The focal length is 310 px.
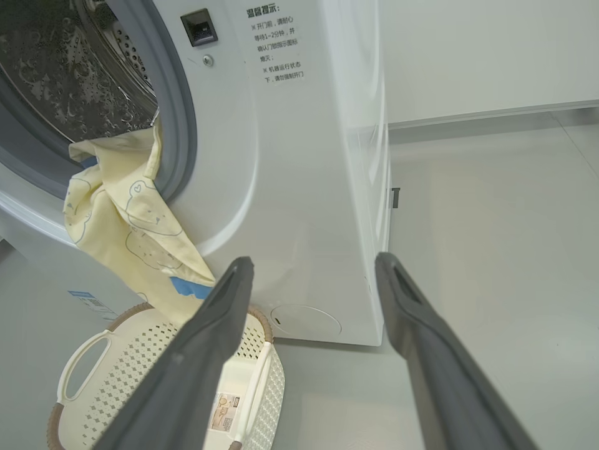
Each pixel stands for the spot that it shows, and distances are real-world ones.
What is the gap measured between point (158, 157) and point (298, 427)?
0.41 meters

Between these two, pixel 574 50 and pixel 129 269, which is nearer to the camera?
pixel 129 269

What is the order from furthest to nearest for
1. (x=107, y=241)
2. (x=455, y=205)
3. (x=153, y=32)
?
(x=455, y=205) > (x=107, y=241) > (x=153, y=32)

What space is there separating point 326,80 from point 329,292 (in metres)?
0.26

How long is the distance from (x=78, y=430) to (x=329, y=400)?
36.4 centimetres

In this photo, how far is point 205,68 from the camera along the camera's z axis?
0.25 meters

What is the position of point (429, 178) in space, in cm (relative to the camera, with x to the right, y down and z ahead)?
(33.1, -11.9, 75.9)

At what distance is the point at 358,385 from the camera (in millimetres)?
459

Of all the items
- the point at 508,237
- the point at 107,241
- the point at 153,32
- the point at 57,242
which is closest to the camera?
the point at 153,32

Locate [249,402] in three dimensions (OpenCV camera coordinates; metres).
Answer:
(-0.053, 0.193, 0.335)

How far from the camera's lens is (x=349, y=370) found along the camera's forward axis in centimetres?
47.9

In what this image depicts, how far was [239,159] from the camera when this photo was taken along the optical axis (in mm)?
297

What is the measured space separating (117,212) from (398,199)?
22.79 inches

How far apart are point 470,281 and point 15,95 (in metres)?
0.74

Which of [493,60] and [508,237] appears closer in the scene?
[508,237]

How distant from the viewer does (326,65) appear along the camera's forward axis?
0.20m

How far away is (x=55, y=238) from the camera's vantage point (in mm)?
459

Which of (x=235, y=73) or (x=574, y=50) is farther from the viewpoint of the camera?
(x=574, y=50)

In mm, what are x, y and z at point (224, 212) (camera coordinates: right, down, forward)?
(-85, -15, 360)

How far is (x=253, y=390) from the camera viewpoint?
1.130 ft

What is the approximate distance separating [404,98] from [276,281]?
2.029 feet

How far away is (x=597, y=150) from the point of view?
0.68 metres

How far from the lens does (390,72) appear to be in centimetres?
73.1
